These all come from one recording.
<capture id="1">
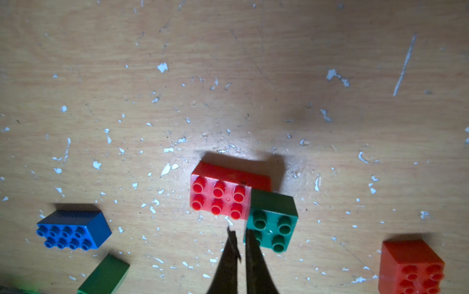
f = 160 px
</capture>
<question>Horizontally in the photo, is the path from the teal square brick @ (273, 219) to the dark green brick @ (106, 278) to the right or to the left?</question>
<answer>left</answer>
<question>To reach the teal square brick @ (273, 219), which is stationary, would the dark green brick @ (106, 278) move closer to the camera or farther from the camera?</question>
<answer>closer</answer>
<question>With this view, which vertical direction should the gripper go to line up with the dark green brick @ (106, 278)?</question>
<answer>down</answer>
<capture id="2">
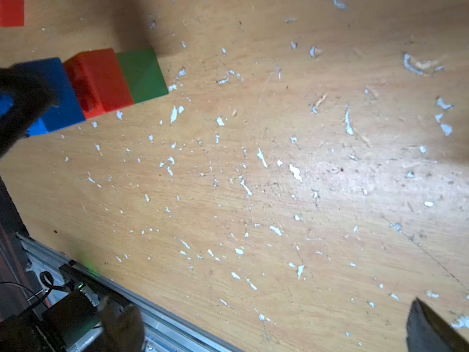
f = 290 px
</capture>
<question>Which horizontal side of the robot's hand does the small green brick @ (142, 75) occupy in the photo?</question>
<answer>left</answer>
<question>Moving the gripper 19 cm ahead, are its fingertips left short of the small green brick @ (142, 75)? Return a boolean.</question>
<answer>false</answer>
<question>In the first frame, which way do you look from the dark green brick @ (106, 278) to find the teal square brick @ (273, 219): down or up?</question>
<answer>up</answer>
